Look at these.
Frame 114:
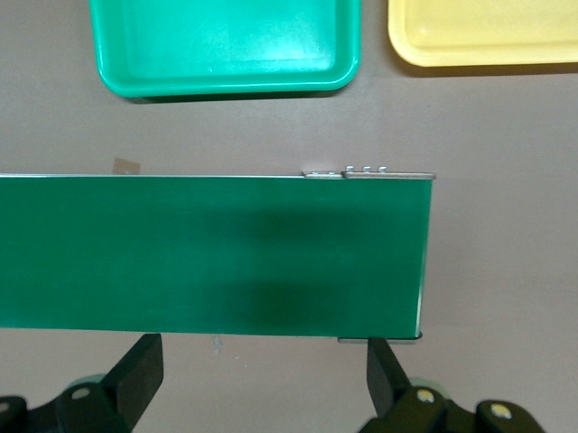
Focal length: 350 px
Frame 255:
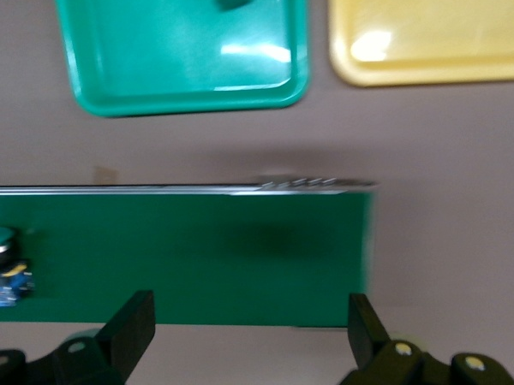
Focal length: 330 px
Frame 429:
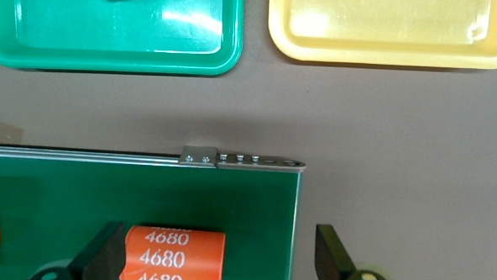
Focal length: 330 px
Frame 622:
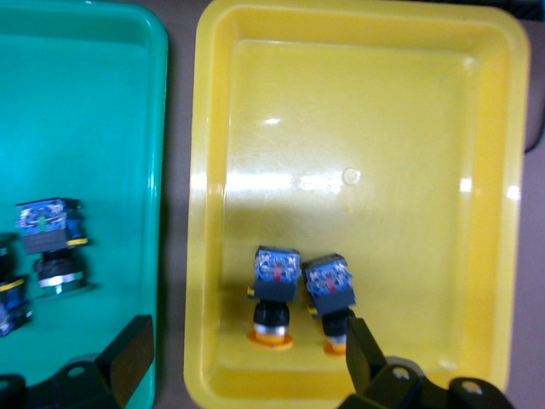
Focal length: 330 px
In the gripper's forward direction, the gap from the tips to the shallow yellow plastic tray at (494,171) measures 0.118 m.
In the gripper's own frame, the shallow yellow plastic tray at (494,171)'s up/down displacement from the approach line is 0.075 m up.
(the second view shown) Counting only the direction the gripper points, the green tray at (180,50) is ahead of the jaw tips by 0.219 m.
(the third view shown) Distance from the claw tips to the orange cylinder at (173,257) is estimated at 0.127 m.
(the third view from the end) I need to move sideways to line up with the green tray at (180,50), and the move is 0.092 m left.
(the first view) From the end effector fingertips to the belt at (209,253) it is 0.169 m.
